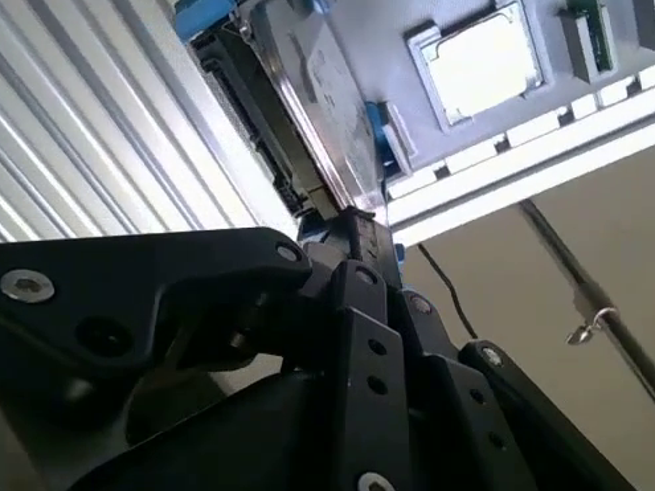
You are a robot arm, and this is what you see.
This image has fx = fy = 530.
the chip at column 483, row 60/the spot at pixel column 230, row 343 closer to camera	The spot at pixel column 230, row 343
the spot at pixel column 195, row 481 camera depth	64 mm
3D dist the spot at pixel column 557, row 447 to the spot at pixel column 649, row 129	279 mm
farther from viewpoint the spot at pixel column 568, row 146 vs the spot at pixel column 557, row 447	The spot at pixel column 568, row 146
